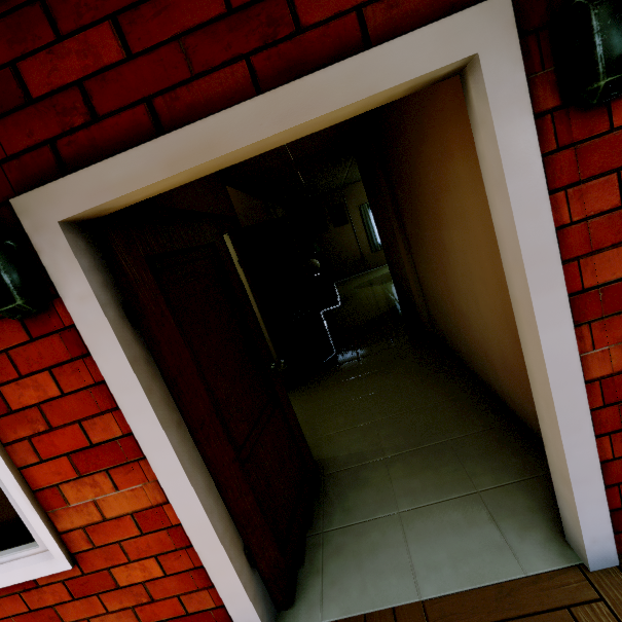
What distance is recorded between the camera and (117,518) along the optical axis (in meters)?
1.53

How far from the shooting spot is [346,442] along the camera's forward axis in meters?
2.88

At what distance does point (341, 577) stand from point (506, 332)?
1.72 meters

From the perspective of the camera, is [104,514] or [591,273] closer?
[591,273]

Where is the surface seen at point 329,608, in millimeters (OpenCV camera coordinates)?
(96, 1503, 1687)

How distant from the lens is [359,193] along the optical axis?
10.5 meters

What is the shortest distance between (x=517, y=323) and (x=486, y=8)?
1.07m

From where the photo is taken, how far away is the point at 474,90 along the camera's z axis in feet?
3.54

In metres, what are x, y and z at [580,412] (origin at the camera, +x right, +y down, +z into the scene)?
(1.04, 0.39, 1.26)

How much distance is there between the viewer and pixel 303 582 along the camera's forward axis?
6.10 feet

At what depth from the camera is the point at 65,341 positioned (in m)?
1.33

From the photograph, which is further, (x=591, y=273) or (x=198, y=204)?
(x=198, y=204)

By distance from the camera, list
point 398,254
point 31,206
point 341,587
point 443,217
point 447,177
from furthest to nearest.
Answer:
1. point 398,254
2. point 443,217
3. point 447,177
4. point 341,587
5. point 31,206

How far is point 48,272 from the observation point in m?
1.23

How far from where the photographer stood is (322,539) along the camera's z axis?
2.07 meters

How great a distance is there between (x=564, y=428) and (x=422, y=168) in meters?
2.06

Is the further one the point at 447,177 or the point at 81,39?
the point at 447,177

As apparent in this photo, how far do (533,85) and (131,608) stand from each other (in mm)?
2791

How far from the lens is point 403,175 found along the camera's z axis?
315cm

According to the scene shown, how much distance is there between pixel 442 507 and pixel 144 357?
1.88 metres

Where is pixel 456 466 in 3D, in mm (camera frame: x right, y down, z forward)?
(989, 1048, 2226)

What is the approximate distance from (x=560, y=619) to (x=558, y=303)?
1.29 meters

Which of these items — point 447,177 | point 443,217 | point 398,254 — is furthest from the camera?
point 398,254
